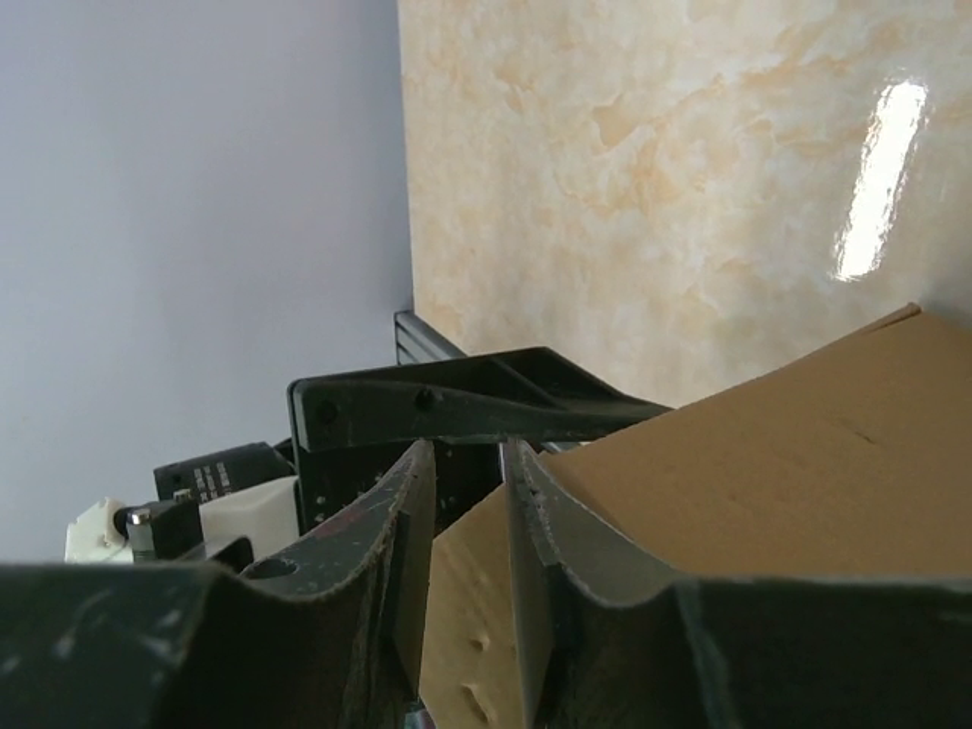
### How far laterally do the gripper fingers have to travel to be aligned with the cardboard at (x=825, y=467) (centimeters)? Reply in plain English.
The left/right gap between the gripper fingers and the cardboard at (x=825, y=467) measures 9.2 cm right.

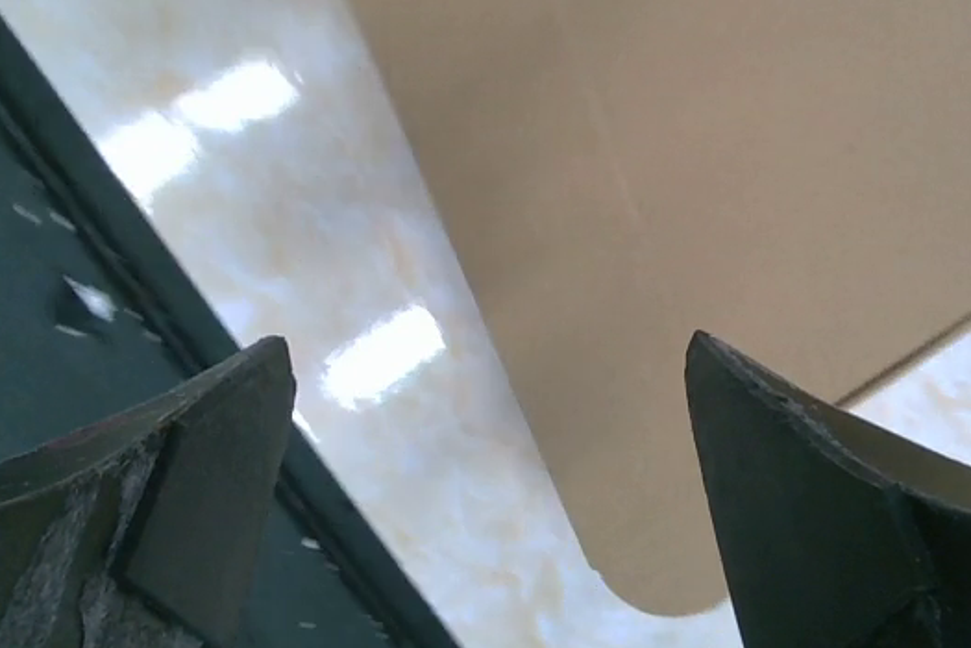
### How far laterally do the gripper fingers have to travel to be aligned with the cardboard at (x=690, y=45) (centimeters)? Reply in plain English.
The left/right gap between the gripper fingers and the cardboard at (x=690, y=45) measures 6.4 cm right.

